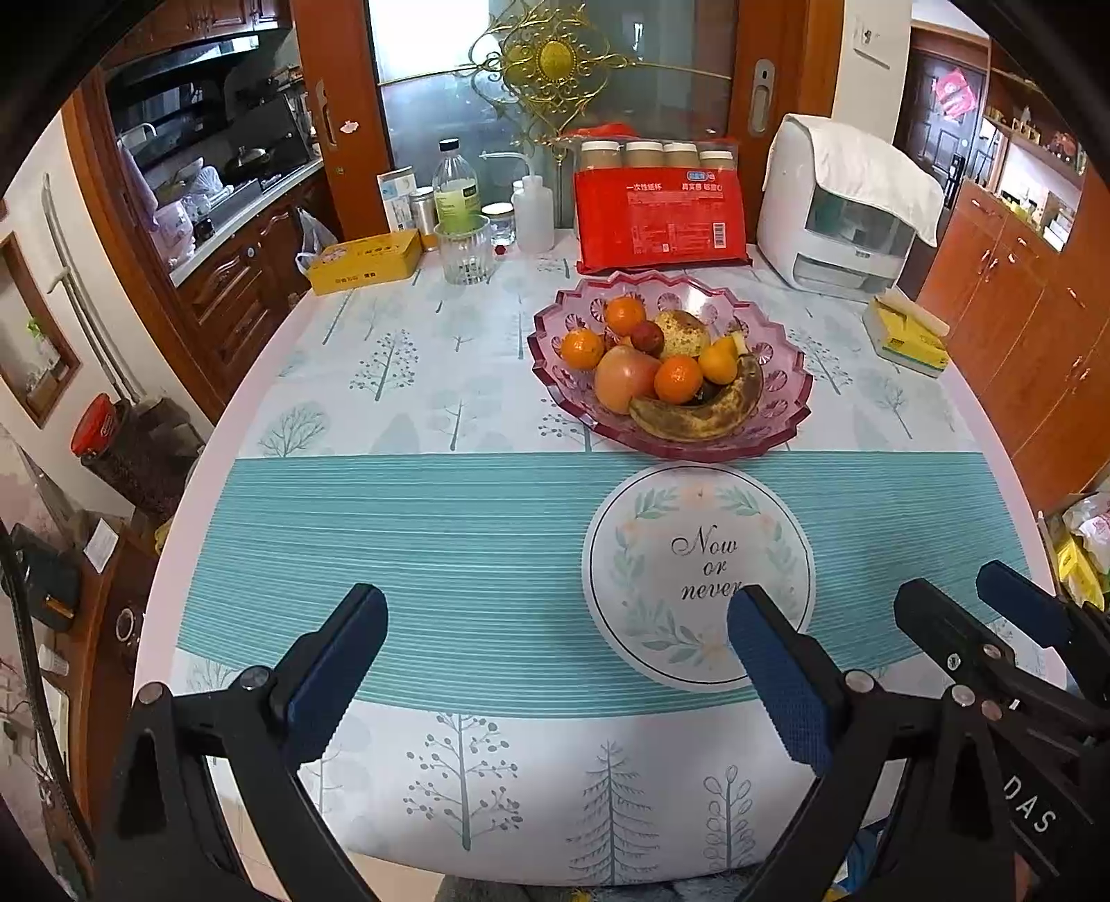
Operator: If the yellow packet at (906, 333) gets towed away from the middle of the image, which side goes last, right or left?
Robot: Left
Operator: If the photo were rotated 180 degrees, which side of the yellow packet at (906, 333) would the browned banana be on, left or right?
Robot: Right
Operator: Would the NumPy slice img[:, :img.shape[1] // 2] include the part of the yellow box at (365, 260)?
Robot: Yes
